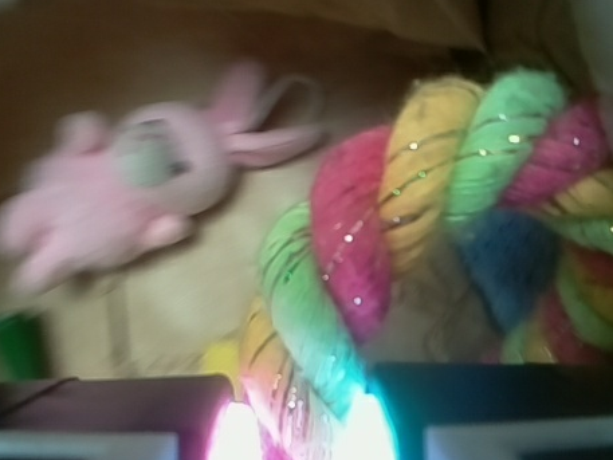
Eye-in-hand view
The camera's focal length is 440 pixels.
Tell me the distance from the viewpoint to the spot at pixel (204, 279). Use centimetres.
That's 15.3 cm.
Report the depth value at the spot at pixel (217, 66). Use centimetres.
The camera is 14.1 cm from the spot at pixel (217, 66).
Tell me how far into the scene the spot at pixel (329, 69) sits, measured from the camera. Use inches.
The depth is 5.9 in.
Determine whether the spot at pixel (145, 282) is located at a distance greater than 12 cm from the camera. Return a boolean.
True
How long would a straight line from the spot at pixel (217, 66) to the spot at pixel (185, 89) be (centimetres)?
Just about 1.3 cm.
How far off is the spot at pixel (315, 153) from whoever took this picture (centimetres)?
Roughly 15.4 cm.
